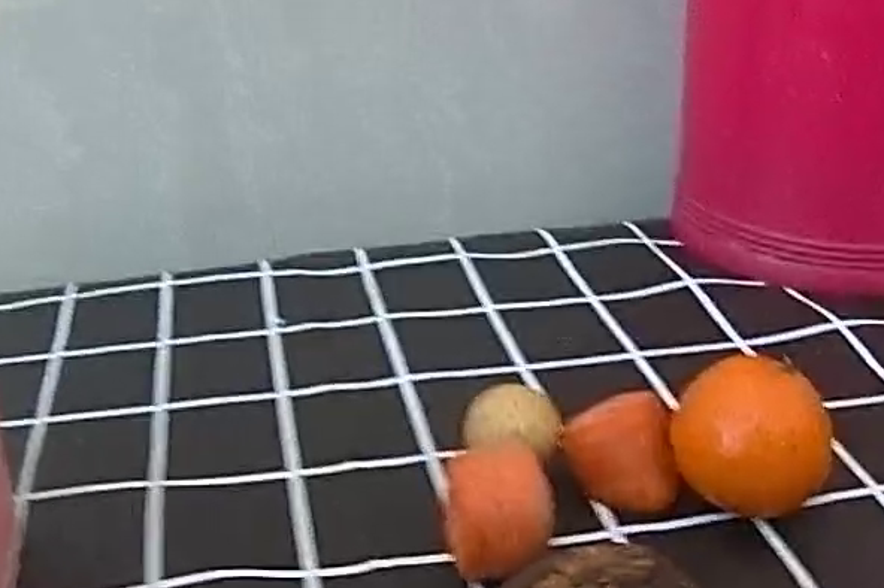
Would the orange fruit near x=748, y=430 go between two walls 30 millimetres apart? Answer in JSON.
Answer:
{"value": false}
